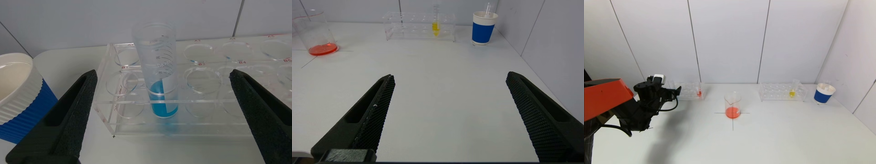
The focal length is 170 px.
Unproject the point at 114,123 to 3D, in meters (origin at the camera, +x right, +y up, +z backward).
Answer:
(-0.038, -0.050, -0.205)

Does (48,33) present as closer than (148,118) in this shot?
No

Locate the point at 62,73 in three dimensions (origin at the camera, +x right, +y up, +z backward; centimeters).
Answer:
(-14.3, 1.5, -29.3)

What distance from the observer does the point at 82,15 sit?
27.9 centimetres

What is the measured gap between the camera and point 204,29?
278mm

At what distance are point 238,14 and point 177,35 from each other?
0.098m

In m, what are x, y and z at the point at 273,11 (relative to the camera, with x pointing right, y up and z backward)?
(0.192, 0.106, -0.246)

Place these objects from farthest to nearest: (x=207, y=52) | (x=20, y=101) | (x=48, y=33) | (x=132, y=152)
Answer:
(x=48, y=33) → (x=132, y=152) → (x=207, y=52) → (x=20, y=101)

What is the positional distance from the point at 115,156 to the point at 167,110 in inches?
3.60

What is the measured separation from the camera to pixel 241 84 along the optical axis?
0.105m

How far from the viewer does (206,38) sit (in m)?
0.291

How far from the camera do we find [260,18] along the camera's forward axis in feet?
0.839

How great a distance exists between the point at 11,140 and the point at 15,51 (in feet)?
0.858

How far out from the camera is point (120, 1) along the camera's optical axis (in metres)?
0.256

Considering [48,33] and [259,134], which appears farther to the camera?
[48,33]

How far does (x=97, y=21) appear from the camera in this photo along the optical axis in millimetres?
285

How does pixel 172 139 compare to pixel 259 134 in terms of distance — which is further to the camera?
pixel 172 139

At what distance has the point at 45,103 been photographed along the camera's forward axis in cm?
17.6

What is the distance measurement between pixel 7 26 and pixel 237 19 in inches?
15.63

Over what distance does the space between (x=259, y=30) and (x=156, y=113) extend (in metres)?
0.235

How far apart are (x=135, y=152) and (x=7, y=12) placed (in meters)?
0.311

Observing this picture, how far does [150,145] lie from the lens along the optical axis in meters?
0.204

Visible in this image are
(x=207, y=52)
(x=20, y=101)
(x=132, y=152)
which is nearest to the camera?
(x=20, y=101)
